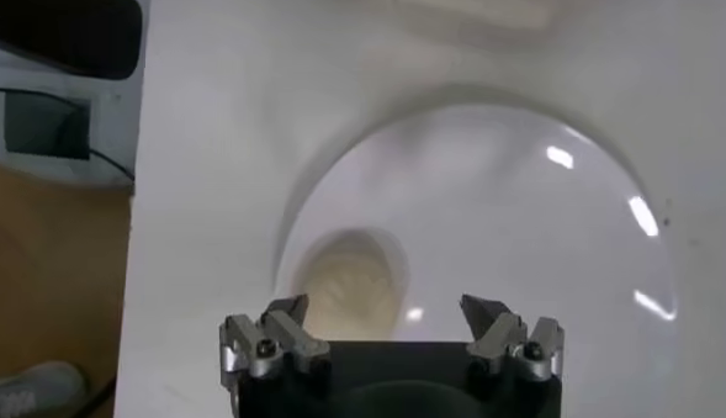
Operator: Need depth of the baozi at (350, 281) from the camera. (Unit: centimeters)
Robot: 31.9cm
Operator: Range to the plate at (523, 250)? (Unit: centimeters)
Robot: 33.0cm
Operator: From the camera, how far is point (314, 372)? (Unit: centimeters)
Robot: 14.7cm
